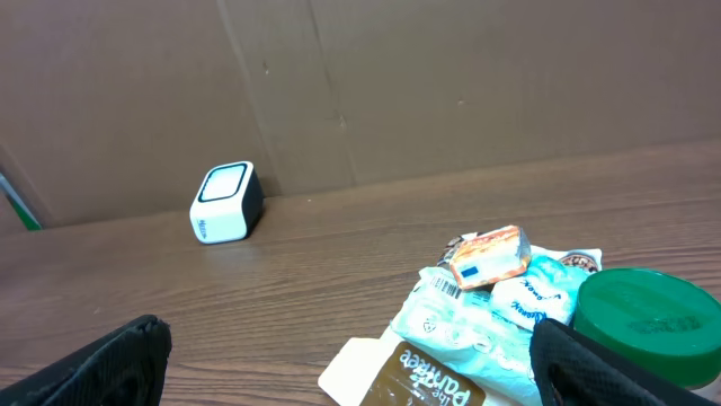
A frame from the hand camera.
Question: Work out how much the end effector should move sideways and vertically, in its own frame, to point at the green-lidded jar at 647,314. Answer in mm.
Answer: right: 154 millimeters / down: 64 millimeters

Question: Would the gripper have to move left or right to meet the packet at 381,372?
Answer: right

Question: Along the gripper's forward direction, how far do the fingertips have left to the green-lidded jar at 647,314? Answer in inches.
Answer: roughly 3.2 inches

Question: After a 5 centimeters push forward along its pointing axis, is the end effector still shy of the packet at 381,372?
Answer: yes

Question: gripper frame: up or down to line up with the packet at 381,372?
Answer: down

